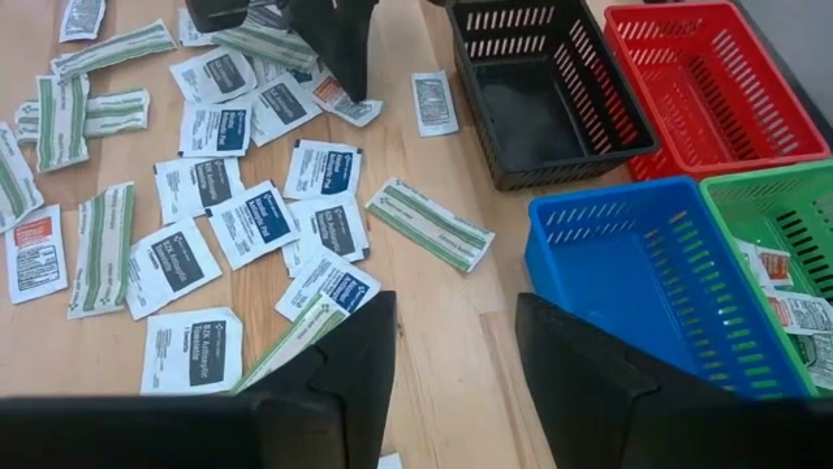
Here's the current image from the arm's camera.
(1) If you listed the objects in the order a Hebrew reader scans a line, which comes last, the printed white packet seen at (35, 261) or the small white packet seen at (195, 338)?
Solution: the printed white packet
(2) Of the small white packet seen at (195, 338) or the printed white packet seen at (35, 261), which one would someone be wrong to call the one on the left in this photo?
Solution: the small white packet
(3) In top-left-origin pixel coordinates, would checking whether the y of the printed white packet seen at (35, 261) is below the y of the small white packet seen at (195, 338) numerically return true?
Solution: yes
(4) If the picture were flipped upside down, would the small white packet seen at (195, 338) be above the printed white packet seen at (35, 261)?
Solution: yes
